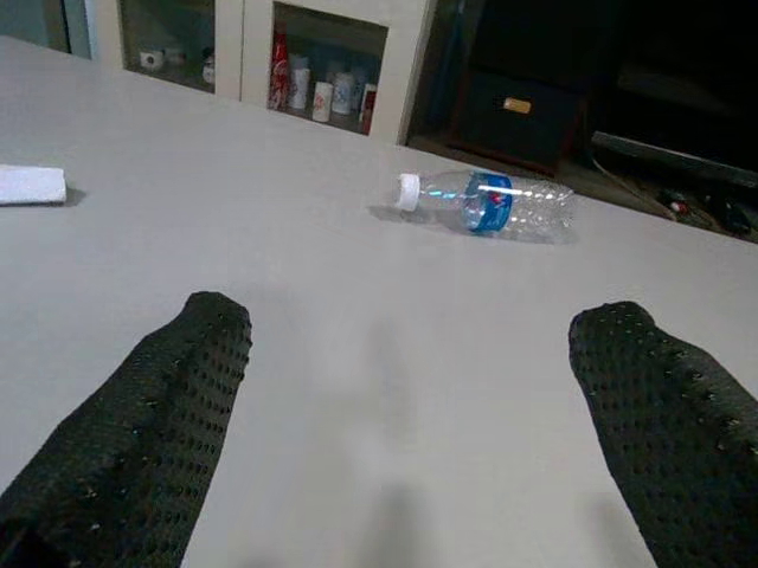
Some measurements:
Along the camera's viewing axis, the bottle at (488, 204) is 40cm out.
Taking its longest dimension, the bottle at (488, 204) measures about 15cm.
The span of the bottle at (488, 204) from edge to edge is 5cm.
